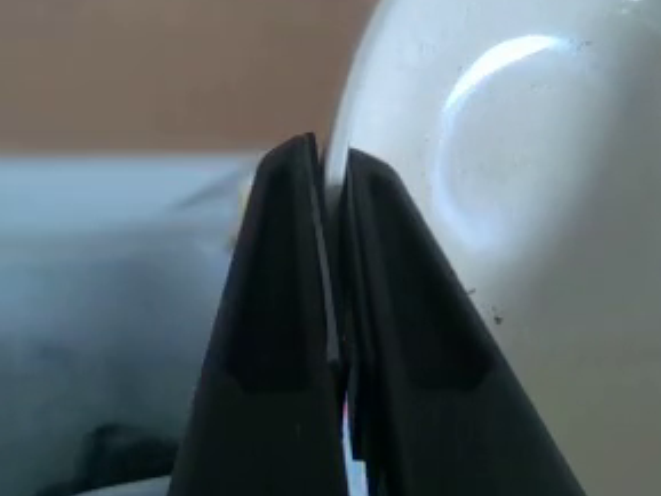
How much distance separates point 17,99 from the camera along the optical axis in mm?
159

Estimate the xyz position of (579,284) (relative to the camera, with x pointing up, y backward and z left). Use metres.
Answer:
(-0.007, -0.158, -0.051)

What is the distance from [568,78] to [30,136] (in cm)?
11.5

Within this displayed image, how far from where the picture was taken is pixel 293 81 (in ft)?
0.640

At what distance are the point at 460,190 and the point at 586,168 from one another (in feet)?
0.090

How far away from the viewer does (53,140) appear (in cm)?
16.3

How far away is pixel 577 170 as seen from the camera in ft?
0.509

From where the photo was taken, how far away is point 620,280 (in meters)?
0.159

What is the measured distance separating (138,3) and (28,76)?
0.109 ft

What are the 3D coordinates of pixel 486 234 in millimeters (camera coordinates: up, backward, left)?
(3, -153, -31)

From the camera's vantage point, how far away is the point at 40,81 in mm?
162

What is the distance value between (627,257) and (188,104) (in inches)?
4.13

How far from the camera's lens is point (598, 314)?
0.521 ft

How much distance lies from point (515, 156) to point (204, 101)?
7.7 cm

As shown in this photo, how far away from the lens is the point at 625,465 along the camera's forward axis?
0.485 ft

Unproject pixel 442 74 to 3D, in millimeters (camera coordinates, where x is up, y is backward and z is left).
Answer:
(32, -138, -20)

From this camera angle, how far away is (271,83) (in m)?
0.191

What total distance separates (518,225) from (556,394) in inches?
1.37
